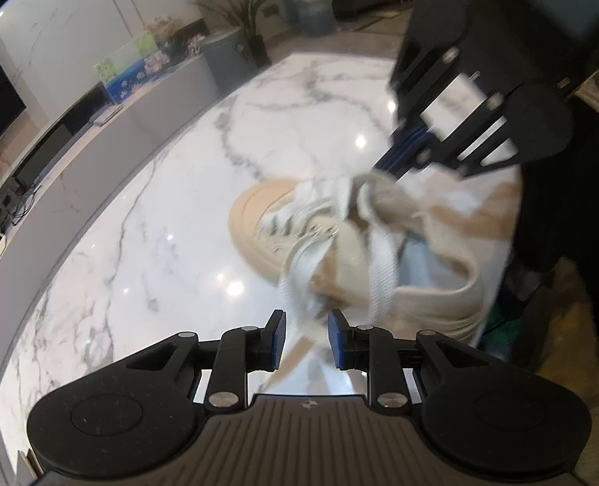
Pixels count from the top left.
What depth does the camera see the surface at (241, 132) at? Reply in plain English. Estimated at 0.454 m.
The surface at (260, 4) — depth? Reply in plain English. That's 1.331 m.
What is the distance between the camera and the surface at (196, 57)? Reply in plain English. Around 1.271 m.
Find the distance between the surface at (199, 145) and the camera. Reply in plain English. I'd estimate 0.469 m.
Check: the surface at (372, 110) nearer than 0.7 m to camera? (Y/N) Y
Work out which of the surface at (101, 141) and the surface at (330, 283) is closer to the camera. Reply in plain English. The closer one is the surface at (330, 283).
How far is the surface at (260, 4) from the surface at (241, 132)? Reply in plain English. Estimated: 1.593 m.
